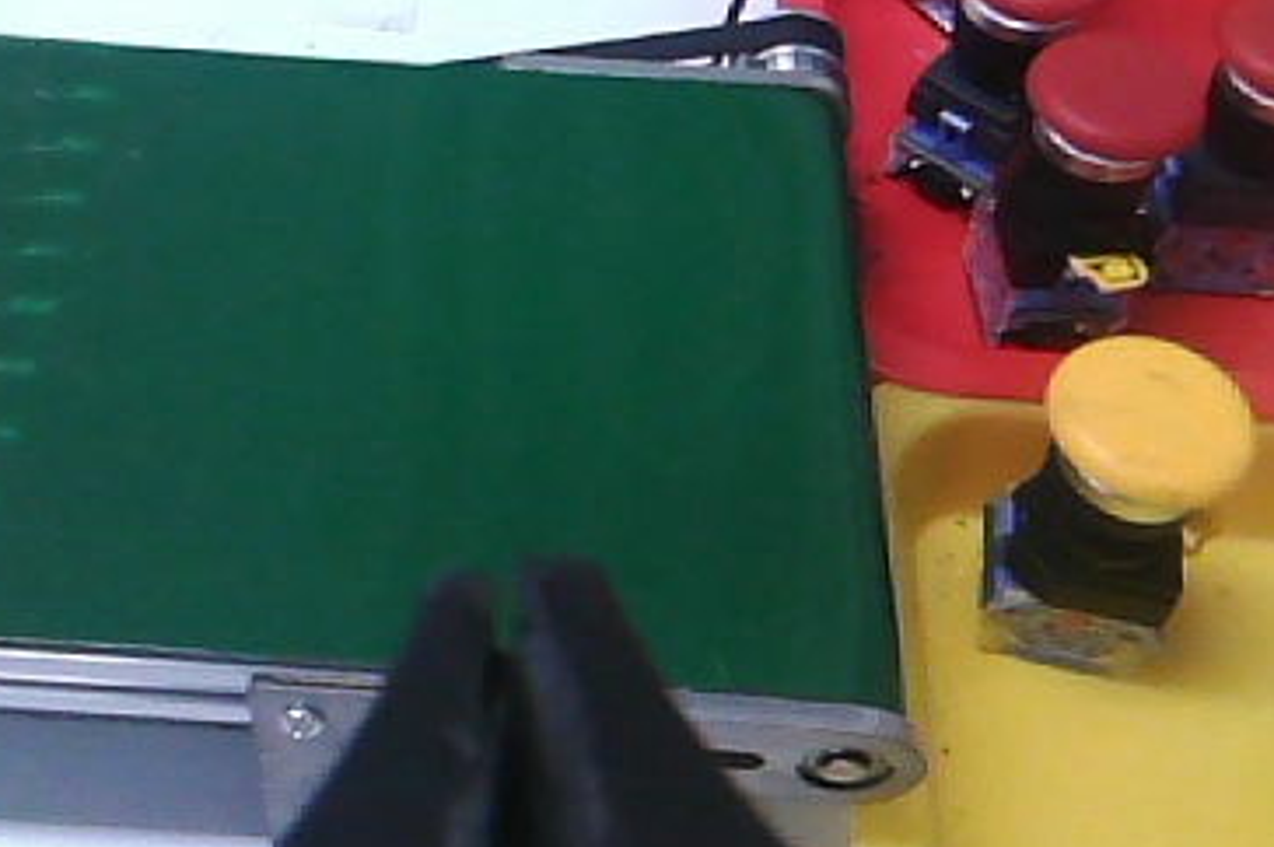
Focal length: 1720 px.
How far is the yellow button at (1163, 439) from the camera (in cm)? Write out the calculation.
Real size ≈ 3.6 cm
Edge pixels: (1091, 343), (1210, 502)
Size in pixels = √((1210 − 1091)² + (502 − 343)²) = 199 px
Distance = focal length × real size / size in pixels = 1720 × 3.6 / 199 = 31.1 cm
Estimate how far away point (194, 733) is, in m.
0.310
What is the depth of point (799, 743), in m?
0.289
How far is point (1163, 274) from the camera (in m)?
0.439
